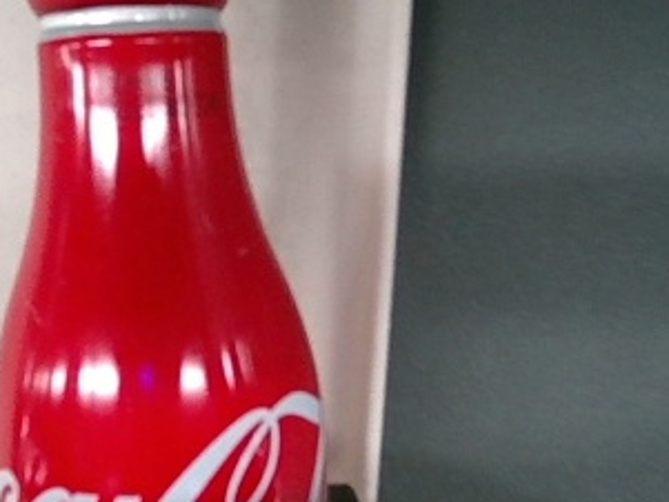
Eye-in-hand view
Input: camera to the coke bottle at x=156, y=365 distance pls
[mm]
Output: 111 mm
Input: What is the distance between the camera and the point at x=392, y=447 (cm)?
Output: 19.1 cm
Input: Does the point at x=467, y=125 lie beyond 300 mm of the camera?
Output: no
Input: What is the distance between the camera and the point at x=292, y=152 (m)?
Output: 0.179 m
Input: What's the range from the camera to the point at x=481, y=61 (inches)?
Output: 7.2 in
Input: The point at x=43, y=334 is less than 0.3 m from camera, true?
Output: yes
